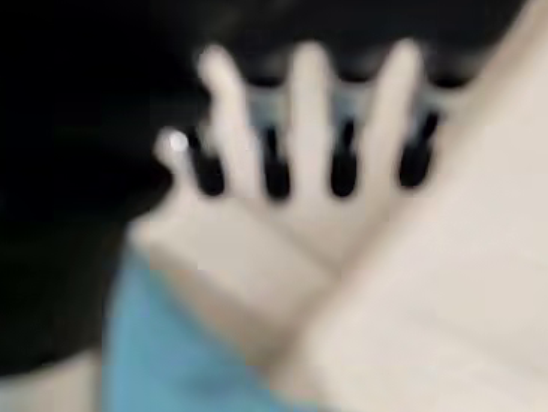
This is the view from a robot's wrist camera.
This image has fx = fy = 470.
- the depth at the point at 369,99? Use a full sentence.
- From the lens, the point at 369,99 is about 12.9 cm away.
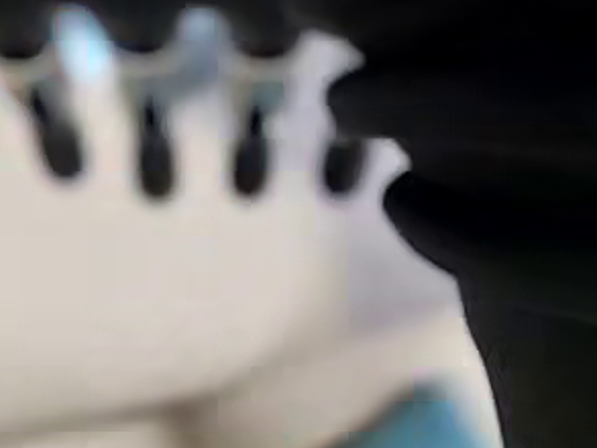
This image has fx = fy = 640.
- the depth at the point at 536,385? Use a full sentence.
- From the lens, the point at 536,385 is about 9.1 cm away.
